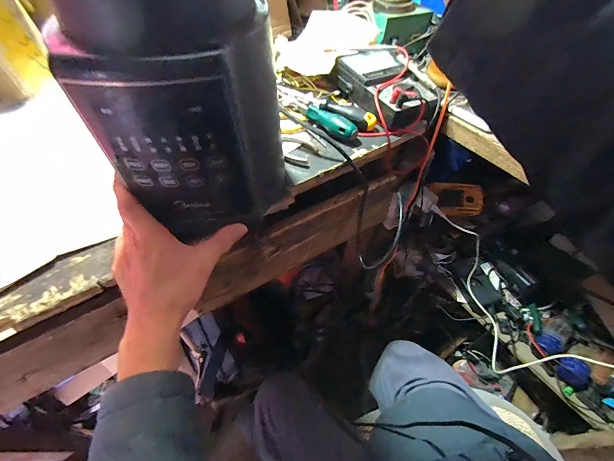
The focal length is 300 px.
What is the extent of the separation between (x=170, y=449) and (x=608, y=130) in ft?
1.200

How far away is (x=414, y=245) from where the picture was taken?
0.801 meters

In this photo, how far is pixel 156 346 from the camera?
25.9cm

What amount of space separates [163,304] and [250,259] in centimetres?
19.8

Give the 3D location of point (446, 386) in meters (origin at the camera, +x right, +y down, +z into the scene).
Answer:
(0.246, 0.276, 0.531)

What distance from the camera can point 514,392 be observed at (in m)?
0.738

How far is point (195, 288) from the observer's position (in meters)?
0.298

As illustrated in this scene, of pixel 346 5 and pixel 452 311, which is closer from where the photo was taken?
pixel 346 5

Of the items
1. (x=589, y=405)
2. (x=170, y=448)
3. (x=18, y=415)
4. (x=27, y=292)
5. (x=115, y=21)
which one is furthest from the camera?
(x=18, y=415)

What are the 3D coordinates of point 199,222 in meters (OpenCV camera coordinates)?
(-0.125, -0.009, 0.345)

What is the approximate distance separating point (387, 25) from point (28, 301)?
68.2 cm

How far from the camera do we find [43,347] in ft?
1.206

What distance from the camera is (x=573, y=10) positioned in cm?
16.1

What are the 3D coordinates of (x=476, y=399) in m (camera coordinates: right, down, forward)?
(0.300, 0.299, 0.531)

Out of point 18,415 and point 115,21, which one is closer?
point 115,21

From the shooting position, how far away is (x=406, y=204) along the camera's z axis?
64.2 centimetres

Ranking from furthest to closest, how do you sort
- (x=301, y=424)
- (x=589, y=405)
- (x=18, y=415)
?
(x=18, y=415) → (x=589, y=405) → (x=301, y=424)

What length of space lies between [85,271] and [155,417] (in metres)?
0.188

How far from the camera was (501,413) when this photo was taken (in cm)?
53.0

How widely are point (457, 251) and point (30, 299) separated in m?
0.825

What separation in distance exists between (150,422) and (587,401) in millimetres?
762

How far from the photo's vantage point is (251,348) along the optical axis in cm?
81.5
